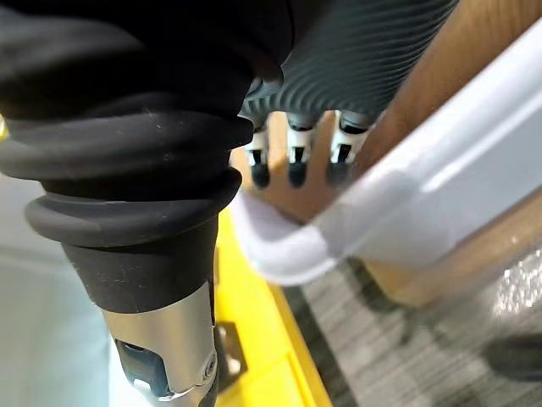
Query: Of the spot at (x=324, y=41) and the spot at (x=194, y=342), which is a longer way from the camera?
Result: It's the spot at (x=194, y=342).
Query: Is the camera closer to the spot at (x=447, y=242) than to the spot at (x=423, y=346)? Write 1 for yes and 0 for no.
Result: 1
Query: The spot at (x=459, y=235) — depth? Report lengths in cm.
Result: Roughly 35.2 cm.
